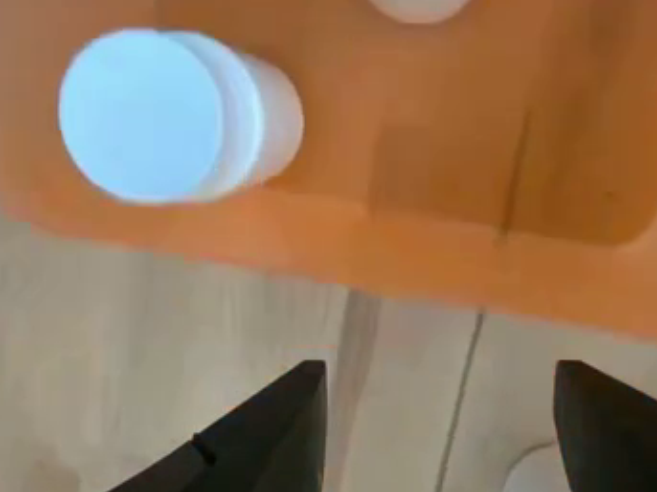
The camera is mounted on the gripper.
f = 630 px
Question: So how far away from us is the white bottle at (179, 110) in this picture (inches)? Answer in JSON.
Answer: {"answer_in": 5.0}

Question: From the gripper's perspective, how far above or below its aim is the white bottle at (179, 110) (inches)? Answer in JSON. Count up as positive.
Answer: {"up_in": 1.8}

Question: how much left or right till im lined up with the white bottle at (179, 110)
In inches, please. Answer in JSON. Use signs: + is right.
Answer: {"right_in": -2.1}

